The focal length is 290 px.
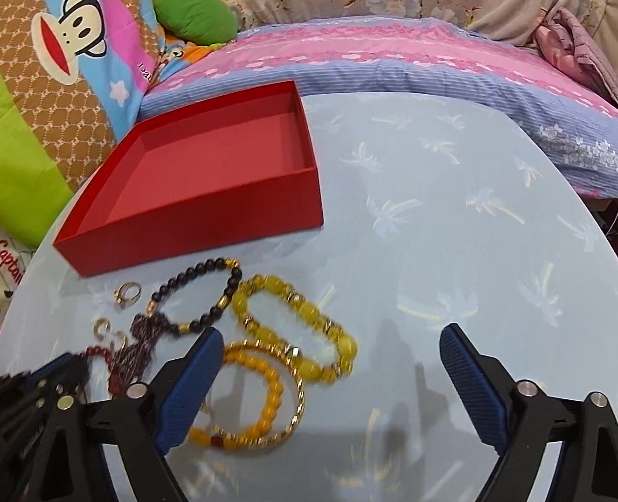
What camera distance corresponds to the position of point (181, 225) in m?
0.190

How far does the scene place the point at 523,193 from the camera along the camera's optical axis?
0.692ft

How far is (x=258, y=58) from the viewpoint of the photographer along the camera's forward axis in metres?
0.537

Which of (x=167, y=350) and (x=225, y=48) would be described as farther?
(x=225, y=48)

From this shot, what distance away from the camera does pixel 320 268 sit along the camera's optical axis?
190 mm

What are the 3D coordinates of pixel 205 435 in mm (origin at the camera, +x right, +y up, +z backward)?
(-57, -98, -125)

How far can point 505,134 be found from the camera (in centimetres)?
28.5

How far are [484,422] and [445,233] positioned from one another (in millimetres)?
153

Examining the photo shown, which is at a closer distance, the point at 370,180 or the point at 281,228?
the point at 281,228

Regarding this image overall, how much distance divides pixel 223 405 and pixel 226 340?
0.040 meters

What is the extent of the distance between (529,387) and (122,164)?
421mm

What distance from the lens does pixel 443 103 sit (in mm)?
354

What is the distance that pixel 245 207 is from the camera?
18.8 cm

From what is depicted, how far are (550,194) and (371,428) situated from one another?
266 mm

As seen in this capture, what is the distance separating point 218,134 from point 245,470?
36.7 cm

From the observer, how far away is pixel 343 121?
0.329 m

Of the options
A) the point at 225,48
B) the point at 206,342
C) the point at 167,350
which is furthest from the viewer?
the point at 225,48

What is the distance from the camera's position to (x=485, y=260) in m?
0.174

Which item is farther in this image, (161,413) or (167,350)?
(167,350)

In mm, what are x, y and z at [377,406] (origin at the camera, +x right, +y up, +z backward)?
(33, -79, -129)

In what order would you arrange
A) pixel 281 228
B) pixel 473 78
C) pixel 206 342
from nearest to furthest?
pixel 206 342 → pixel 281 228 → pixel 473 78

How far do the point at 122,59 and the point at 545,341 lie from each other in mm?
768

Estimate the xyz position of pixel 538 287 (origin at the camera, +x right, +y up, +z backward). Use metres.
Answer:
(0.156, -0.025, -0.151)
